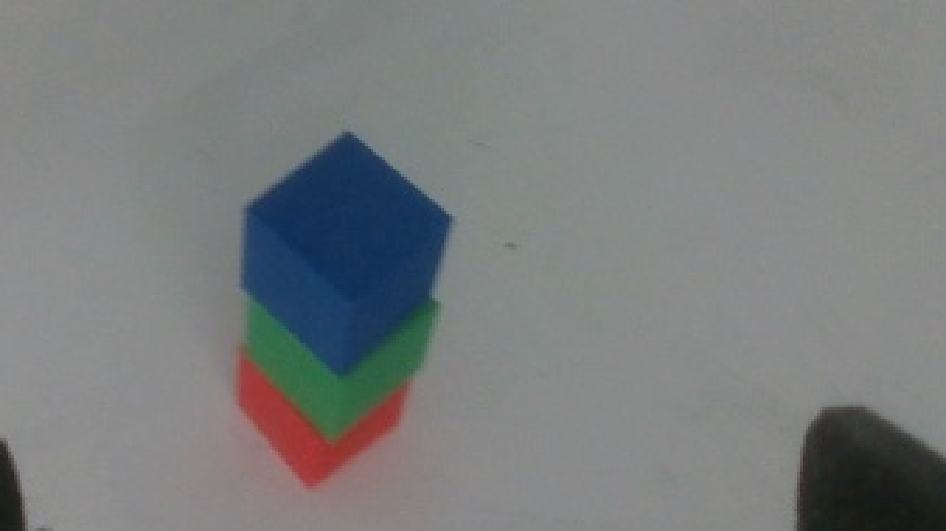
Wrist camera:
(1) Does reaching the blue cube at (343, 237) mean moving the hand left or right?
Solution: Left, that's it.
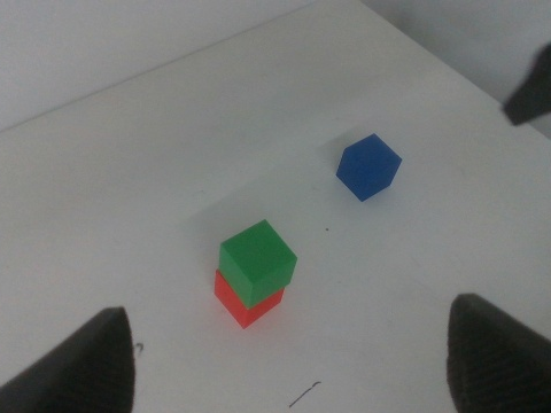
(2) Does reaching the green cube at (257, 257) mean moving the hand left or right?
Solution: Left, that's it.
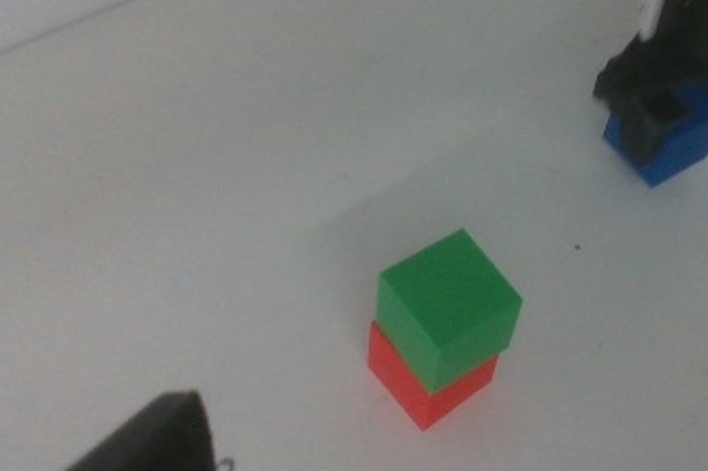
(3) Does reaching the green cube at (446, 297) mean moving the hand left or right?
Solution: Left, that's it.
